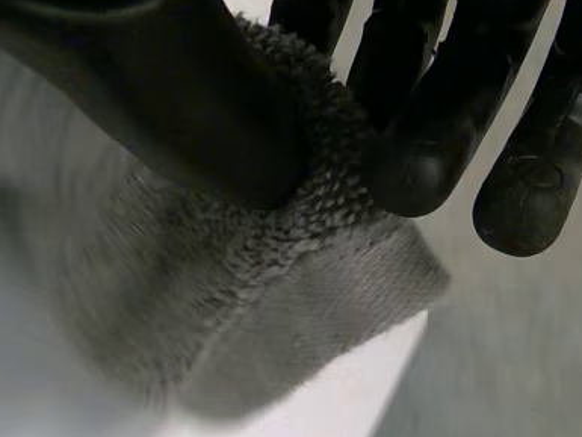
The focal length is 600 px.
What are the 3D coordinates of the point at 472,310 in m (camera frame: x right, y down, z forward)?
(0.193, 0.098, 0.618)

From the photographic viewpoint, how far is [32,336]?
245mm

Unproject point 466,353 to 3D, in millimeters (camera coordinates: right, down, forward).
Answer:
(192, 147, 633)

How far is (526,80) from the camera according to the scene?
53.5 cm

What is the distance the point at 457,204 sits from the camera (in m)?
0.596

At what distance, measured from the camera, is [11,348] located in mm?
237

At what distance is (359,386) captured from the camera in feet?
1.445

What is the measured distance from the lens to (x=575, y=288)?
0.563m

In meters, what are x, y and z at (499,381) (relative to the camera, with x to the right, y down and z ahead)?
(0.227, 0.177, 0.624)

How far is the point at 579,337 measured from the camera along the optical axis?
0.573 m

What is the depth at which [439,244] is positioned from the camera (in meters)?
0.616

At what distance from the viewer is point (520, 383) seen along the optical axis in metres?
0.614

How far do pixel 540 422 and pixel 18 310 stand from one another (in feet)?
1.843
